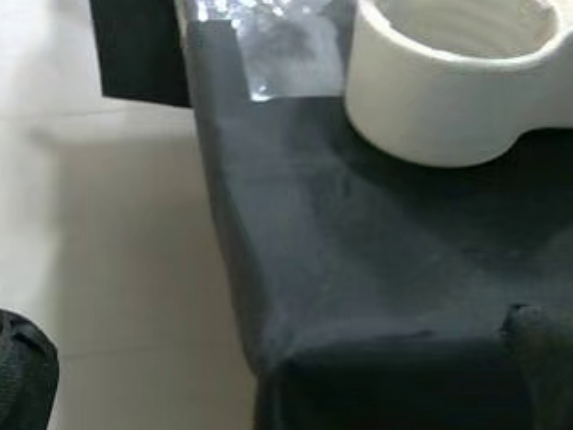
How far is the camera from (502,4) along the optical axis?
25.3cm

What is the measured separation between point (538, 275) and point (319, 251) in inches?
2.67

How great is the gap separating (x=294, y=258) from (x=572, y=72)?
0.352 ft

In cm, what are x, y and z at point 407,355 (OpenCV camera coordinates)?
(3.4, 4.0, 20.5)

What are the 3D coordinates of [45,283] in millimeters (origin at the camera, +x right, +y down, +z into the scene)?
(-344, 98, 1018)

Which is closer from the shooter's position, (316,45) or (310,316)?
(310,316)

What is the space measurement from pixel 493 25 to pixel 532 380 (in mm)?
183

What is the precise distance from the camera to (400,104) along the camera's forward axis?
24.1cm

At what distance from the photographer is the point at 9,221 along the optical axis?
1.10m

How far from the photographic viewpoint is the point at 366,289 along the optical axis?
0.22 meters

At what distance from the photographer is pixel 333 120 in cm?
27.2

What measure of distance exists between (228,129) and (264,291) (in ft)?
0.25

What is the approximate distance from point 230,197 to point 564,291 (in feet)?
0.36

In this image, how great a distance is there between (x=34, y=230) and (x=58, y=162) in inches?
6.38

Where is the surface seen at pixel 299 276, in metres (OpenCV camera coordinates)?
(0.004, 0.019, 0.220)

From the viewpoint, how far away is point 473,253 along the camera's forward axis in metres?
0.23

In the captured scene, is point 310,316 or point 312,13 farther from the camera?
point 312,13

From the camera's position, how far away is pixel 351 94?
0.854ft

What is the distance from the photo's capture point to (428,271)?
0.740 feet

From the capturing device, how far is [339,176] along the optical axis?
25.2 cm
